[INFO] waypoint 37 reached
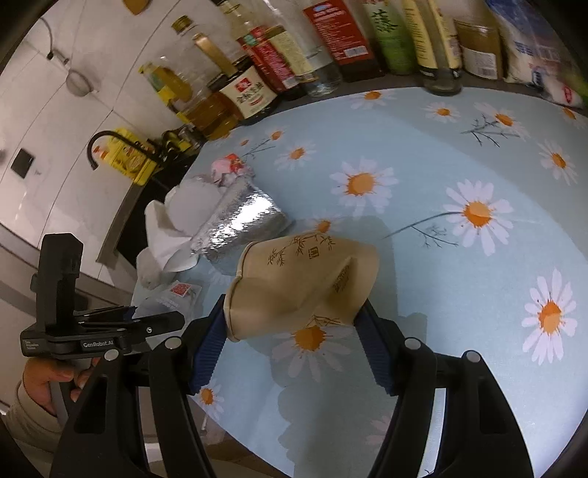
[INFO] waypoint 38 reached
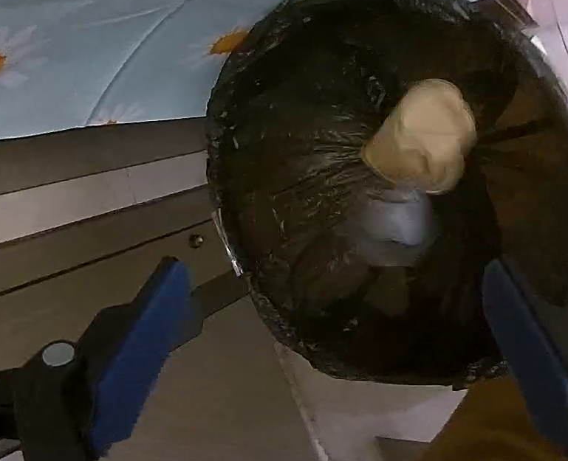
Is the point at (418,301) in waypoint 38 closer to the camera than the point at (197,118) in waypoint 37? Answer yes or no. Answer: Yes
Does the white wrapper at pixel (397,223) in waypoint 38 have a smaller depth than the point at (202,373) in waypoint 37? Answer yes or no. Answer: No
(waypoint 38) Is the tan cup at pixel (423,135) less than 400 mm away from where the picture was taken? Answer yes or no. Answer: Yes
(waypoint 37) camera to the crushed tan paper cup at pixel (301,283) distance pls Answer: 108 mm
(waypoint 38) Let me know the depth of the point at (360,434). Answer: 1120 mm
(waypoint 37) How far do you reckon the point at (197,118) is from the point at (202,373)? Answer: 487 mm
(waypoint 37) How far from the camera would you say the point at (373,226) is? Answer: 170 mm
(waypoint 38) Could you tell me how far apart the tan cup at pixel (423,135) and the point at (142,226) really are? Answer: 693 mm
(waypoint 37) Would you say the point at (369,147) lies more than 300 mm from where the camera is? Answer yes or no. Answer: No
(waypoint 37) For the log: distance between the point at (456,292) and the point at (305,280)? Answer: 102 mm
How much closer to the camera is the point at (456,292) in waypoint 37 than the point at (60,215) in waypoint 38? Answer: 629 mm
